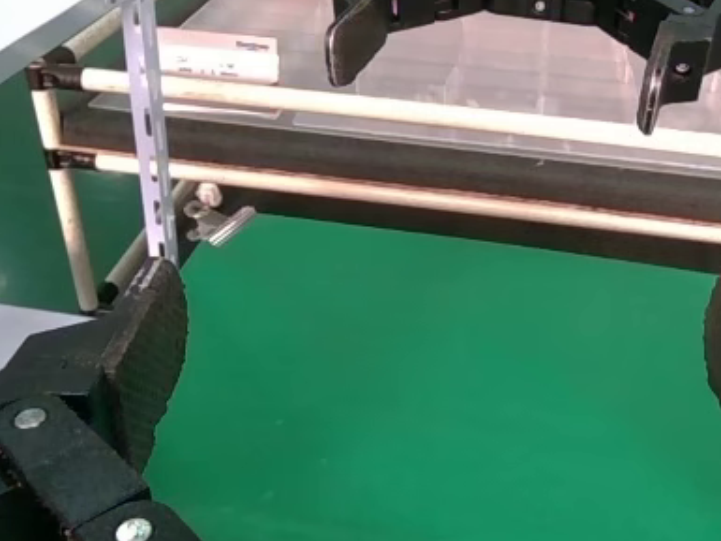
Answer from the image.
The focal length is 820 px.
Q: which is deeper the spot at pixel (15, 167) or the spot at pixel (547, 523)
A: the spot at pixel (15, 167)
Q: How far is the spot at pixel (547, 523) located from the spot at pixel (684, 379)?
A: around 19.6 cm
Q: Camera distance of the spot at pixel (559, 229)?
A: around 102.2 cm
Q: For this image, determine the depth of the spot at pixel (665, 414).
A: around 63.5 cm
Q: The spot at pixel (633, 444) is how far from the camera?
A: around 61.0 cm
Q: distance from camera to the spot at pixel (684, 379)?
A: around 66.4 cm
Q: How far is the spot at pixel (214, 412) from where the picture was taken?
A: around 63.0 cm
